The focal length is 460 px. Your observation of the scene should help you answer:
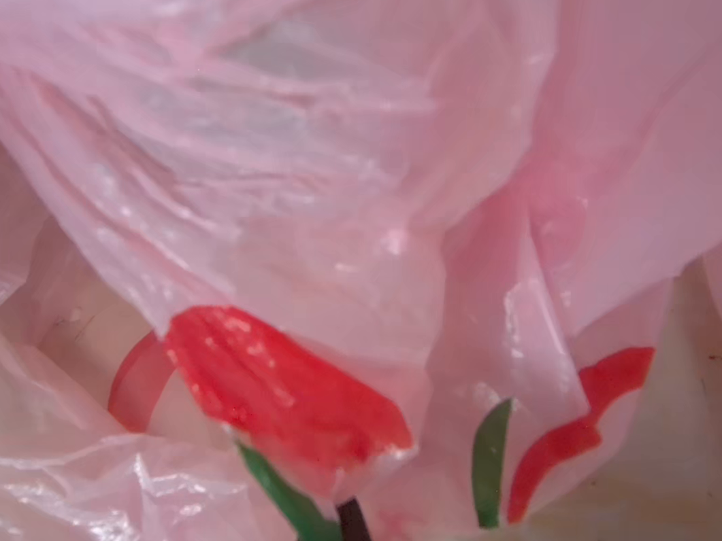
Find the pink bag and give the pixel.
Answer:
[226,166]

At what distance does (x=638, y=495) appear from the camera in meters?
0.144

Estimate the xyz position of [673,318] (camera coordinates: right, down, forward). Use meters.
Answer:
(0.093, 0.014, 0.149)

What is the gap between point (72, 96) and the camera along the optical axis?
0.060 meters

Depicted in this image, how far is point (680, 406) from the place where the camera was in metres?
0.146

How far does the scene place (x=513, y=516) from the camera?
146mm

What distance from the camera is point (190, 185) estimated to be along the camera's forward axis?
0.062 m

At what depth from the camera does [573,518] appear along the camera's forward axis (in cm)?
14.5

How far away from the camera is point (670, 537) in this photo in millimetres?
140

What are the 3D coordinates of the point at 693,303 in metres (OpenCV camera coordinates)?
(0.098, 0.009, 0.148)

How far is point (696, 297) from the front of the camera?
148 millimetres
